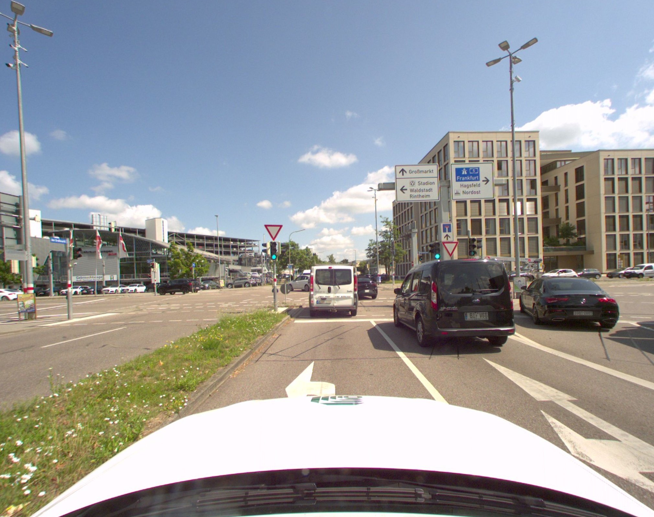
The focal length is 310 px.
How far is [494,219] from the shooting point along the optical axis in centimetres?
5743

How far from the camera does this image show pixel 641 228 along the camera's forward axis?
58.5 meters

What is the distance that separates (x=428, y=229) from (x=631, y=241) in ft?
120

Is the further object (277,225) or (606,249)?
(606,249)

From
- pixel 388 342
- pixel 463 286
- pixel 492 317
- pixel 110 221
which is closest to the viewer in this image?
pixel 492 317

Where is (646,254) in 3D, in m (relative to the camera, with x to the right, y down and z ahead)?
(59.97, -0.74, 58.07)

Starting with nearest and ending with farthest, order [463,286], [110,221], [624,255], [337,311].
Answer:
[463,286]
[337,311]
[110,221]
[624,255]

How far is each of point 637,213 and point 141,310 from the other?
80.5 meters

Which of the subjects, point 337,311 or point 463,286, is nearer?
point 463,286

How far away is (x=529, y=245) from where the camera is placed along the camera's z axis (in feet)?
187

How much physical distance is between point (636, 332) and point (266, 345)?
355 inches

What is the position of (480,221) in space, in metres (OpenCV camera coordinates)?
(27.80, -6.52, 57.00)

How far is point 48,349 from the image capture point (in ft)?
23.9

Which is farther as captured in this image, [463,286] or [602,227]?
[602,227]

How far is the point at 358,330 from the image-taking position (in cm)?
865

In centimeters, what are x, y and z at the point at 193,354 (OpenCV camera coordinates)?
(-229, 163, 535)

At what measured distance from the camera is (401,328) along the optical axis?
8.90m

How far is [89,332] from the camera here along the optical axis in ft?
31.7

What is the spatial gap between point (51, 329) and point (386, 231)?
2070 inches

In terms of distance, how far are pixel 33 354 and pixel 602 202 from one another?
3083 inches

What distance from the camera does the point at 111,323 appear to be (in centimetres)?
1168

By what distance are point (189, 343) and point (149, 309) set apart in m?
13.2

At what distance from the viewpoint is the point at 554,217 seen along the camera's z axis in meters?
70.0
